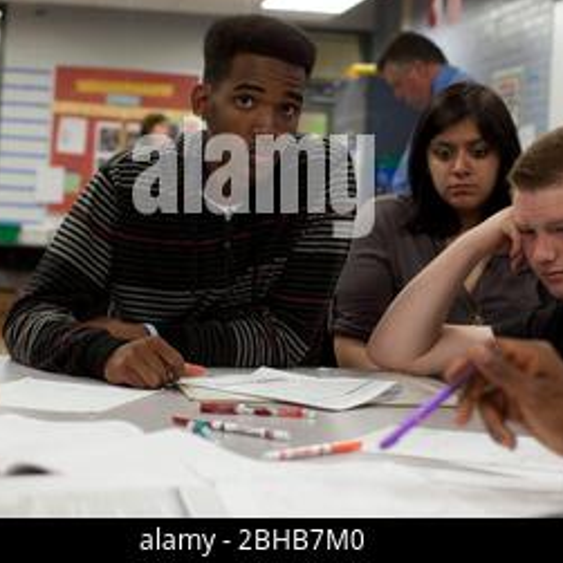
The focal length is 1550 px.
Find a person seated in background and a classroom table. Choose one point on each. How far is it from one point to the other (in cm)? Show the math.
Person seated in background: at (194, 245), depth ≈ 250.7 cm
Classroom table: at (308, 431), depth ≈ 184.7 cm
Offset across the image ≈ 26.0 cm
Depth offset = 250.7 − 184.7 = 66.0 cm
Straight-line distance = √(offset across the image² + depth offset²) = √(26.0² + 66.0²) = 70.9 cm
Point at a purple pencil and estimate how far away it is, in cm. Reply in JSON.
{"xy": [427, 409], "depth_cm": 158.5}
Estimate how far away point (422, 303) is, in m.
2.42
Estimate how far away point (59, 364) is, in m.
2.24
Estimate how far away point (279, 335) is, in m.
2.48
